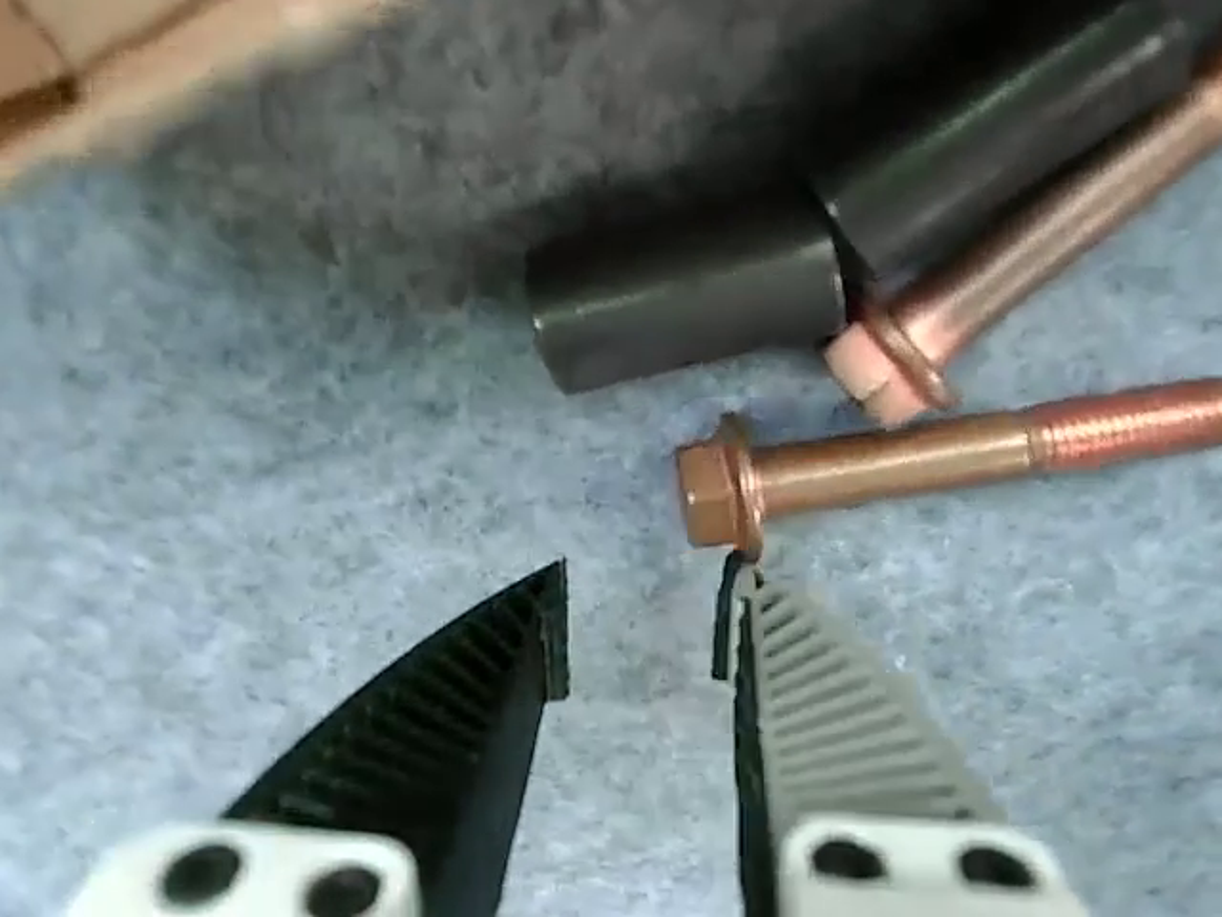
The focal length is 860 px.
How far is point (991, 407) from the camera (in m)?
0.111
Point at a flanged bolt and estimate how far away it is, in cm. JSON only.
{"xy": [915, 459], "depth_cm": 10.5}
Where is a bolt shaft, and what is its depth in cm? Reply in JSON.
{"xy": [1072, 222], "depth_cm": 8.6}
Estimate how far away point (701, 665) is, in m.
0.139
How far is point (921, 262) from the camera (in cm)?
9.3
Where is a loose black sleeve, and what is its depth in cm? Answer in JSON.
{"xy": [686, 306], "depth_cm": 9.1}
